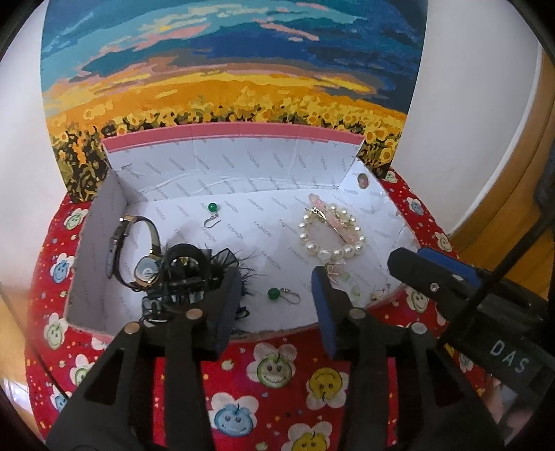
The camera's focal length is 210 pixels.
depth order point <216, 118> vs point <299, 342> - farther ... point <216, 118>
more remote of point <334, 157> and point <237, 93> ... point <334, 157>
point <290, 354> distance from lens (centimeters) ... 14
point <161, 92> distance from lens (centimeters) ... 16
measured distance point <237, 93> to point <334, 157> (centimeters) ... 13
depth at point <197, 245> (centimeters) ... 19
